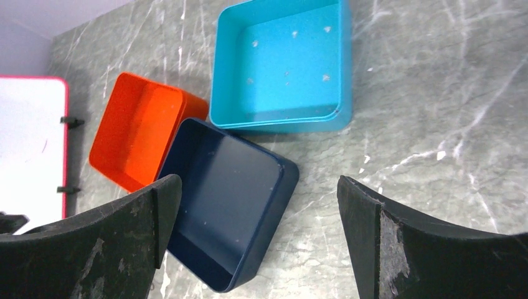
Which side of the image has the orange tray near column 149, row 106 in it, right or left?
Left.
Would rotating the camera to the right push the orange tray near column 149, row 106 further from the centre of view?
Yes.
